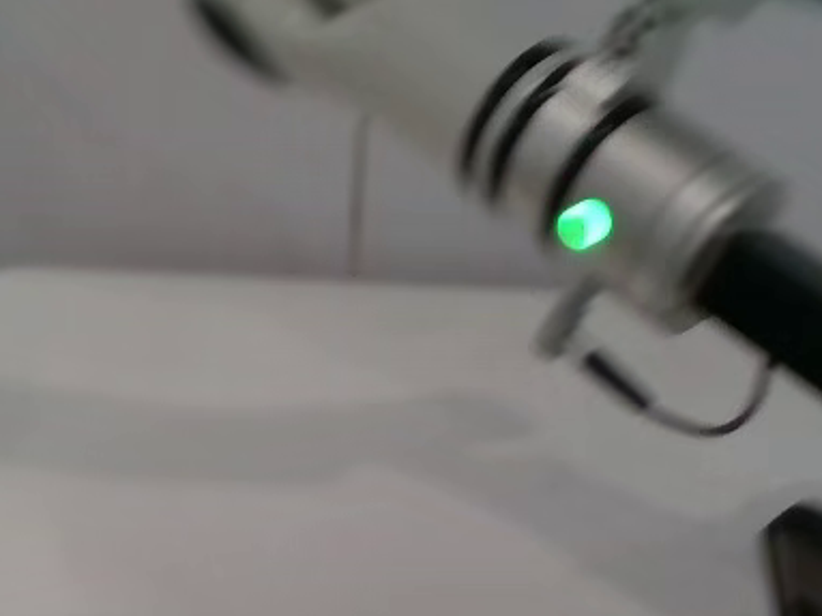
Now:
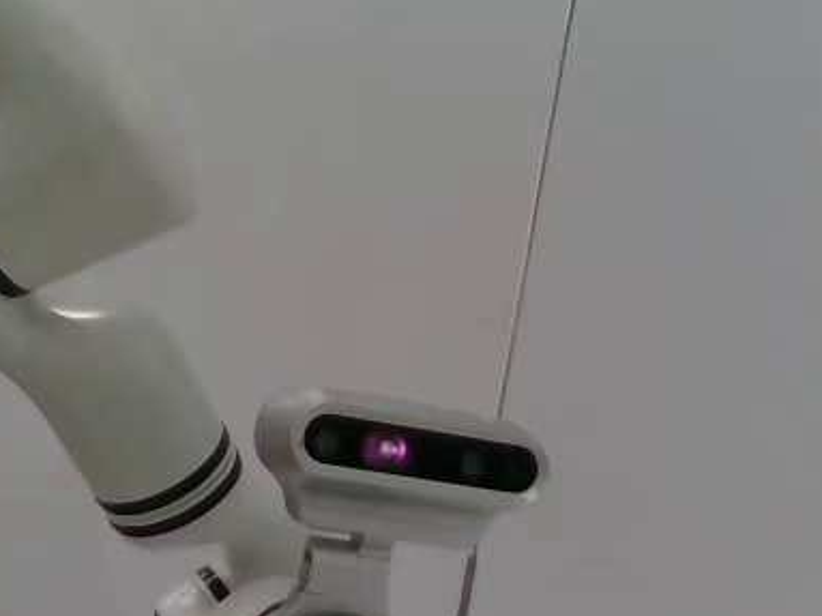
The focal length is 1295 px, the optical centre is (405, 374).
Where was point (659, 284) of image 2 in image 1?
out of view
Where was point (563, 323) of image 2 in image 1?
out of view
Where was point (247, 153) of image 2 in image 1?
out of view
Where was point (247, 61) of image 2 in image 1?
out of view
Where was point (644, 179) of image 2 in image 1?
out of view
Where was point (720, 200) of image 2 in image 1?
out of view
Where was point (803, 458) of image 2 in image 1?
out of view
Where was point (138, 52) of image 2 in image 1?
out of view
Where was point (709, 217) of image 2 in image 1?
out of view
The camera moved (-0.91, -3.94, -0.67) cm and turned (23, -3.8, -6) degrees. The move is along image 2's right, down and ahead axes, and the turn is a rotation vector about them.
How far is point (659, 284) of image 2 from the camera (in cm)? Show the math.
Same point in image 1: out of view, so can't triangulate
Depth by eye ≈ 75.5 cm
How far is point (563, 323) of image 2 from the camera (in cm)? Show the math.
Same point in image 1: out of view, so can't triangulate
Depth by eye ≈ 75.2 cm
